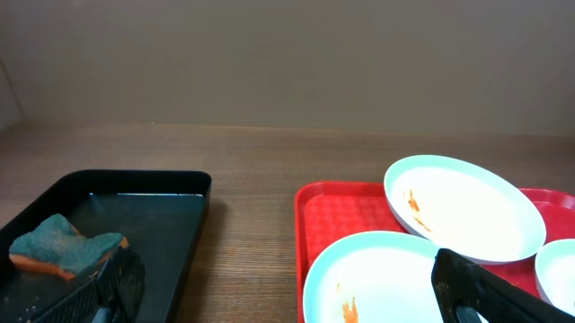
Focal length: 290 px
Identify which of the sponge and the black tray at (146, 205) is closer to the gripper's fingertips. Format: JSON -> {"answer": "sponge"}
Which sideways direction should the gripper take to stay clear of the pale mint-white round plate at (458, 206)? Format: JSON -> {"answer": "left"}
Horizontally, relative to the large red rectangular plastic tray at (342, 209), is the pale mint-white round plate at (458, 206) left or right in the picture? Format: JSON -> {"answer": "right"}
